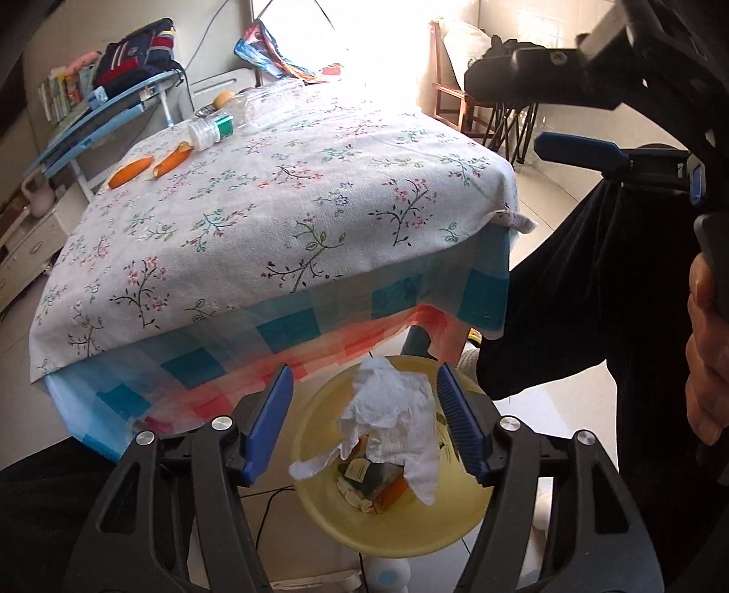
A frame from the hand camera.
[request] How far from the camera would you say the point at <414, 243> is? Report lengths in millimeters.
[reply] Depth: 211 mm.
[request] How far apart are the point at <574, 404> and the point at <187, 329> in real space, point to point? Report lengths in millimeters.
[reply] The distance is about 733 mm.
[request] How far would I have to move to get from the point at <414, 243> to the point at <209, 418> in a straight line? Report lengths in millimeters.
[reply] Estimated: 346 mm.
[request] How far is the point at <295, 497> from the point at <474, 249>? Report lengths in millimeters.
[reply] Estimated: 488 mm.
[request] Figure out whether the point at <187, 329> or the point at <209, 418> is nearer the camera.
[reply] Should be the point at <187, 329>.
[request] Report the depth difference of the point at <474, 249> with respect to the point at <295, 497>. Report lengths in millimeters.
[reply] -152 mm.
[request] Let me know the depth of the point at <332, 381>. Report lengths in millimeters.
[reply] That's 290 mm.
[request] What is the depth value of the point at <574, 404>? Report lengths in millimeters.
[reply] The depth is 482 mm.
